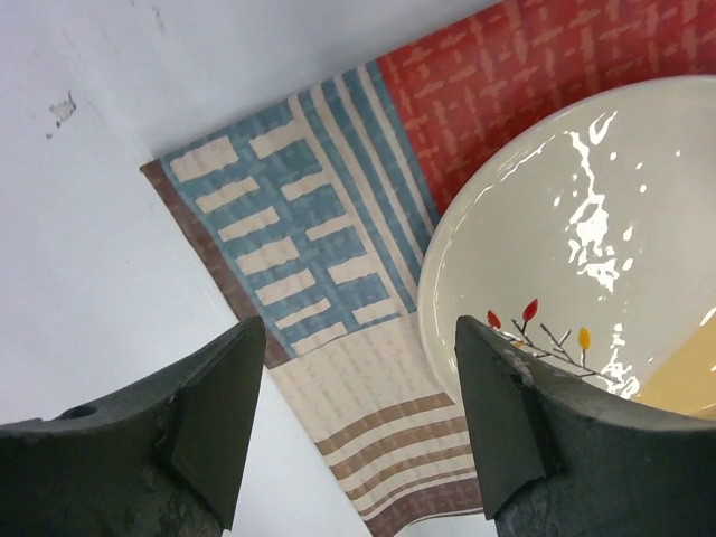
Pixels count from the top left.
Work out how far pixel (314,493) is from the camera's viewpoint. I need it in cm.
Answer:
33.0 cm or so.
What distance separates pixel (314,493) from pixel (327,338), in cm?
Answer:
About 14.7 cm.
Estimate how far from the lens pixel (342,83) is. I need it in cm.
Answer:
It's about 18.4 cm away.
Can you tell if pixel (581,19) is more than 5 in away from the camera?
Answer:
yes
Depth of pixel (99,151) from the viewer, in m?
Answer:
0.215 m, roughly.
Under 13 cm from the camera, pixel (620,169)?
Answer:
no
